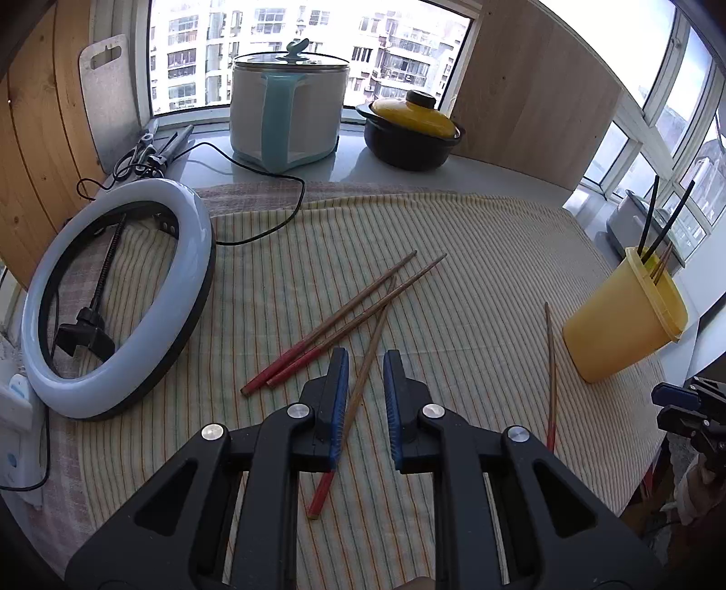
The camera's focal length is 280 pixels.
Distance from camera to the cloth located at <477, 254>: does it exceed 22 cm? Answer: Yes.
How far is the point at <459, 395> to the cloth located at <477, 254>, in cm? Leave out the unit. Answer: 18
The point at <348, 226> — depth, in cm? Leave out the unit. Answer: 30
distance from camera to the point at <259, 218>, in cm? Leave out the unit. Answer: 27
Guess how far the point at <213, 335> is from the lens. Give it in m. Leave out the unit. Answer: 0.19
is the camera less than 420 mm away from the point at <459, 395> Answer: Yes.
